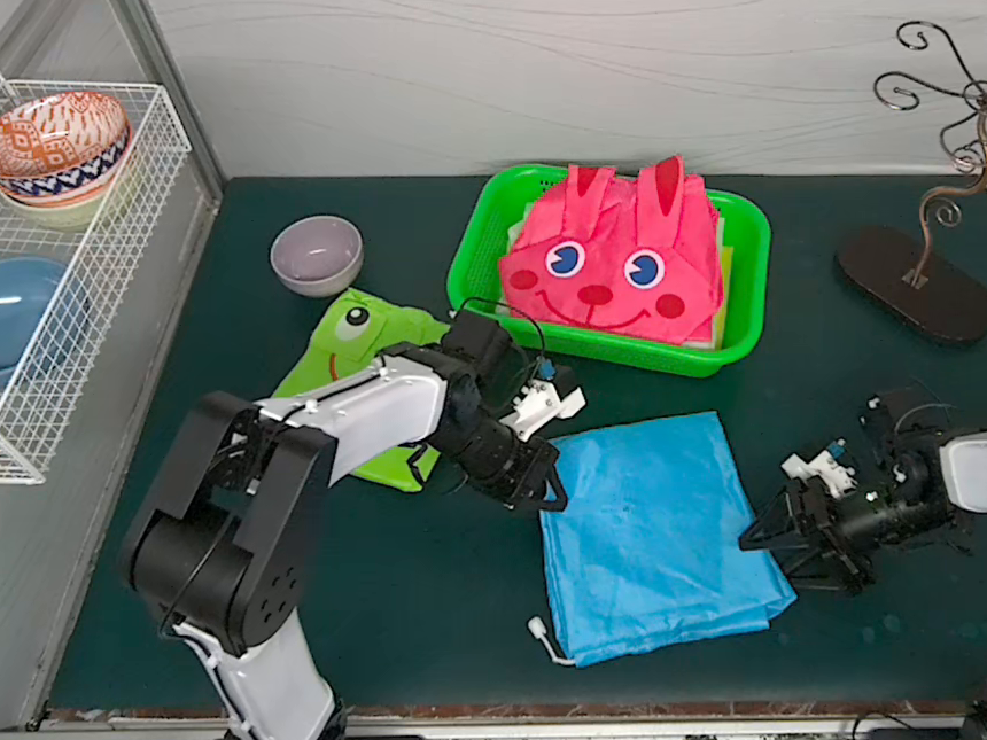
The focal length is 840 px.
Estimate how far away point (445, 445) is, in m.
0.798
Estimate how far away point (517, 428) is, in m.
0.834
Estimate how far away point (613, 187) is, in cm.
108.1
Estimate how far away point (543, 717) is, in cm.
79.2
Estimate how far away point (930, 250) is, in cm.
105.5
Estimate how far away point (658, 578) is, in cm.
85.0
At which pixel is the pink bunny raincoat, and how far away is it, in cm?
(638, 255), 103.6 cm
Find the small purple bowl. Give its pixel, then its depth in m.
(316, 256), 1.108 m
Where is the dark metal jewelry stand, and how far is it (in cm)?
(891, 278), 110.6 cm
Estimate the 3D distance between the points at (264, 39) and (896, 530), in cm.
92.2
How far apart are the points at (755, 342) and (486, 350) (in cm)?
32.7
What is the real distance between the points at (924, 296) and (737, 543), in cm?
44.2
